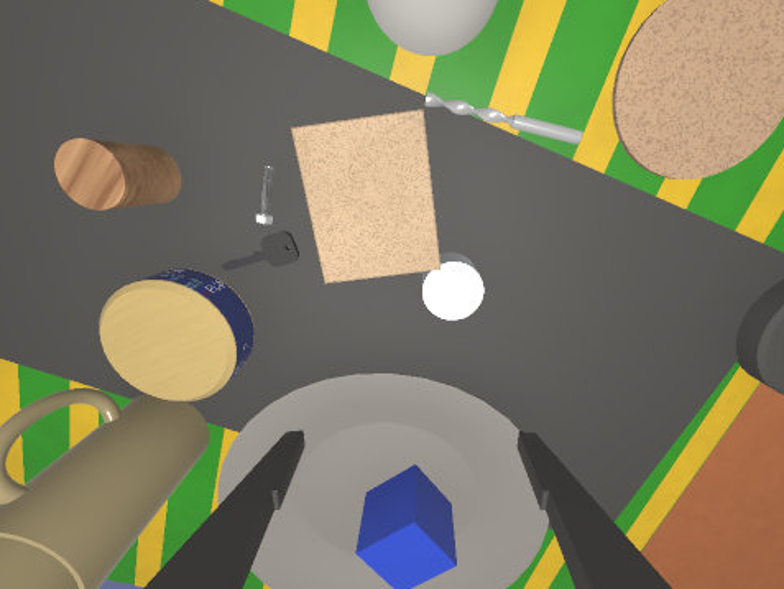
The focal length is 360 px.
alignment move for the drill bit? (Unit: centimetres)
Move 5.8 cm right and 10.1 cm up.
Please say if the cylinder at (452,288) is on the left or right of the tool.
Right.
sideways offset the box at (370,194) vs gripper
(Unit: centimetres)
2.2 cm left.
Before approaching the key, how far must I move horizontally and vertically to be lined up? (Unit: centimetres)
Correction is 9.3 cm left and 2.4 cm up.
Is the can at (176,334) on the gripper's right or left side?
My answer: left.
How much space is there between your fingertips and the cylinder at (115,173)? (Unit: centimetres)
The cylinder at (115,173) is 19.7 cm away.
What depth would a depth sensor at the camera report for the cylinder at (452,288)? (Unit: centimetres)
Approximately 21.6 cm.
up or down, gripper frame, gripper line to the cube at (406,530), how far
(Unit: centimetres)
Moving 15.6 cm down aligns it.
